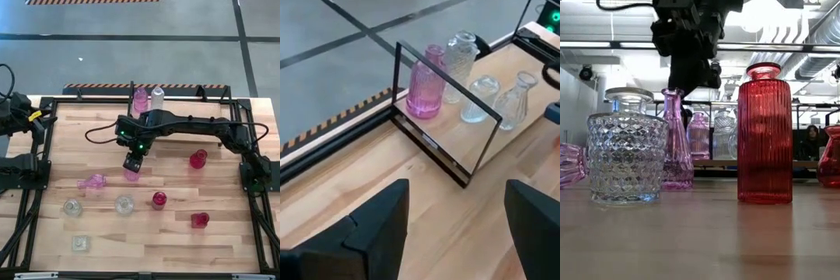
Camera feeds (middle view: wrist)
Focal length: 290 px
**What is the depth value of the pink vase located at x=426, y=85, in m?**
Around 0.483 m.

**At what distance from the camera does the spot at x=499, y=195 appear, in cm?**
I'd say 50.6 cm.

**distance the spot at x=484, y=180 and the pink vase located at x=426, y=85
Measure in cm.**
approx 20.0 cm

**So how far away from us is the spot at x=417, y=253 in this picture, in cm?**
42.5 cm from the camera.

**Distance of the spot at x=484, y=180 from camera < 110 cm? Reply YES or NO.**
YES

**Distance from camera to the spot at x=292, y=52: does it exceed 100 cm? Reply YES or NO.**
YES

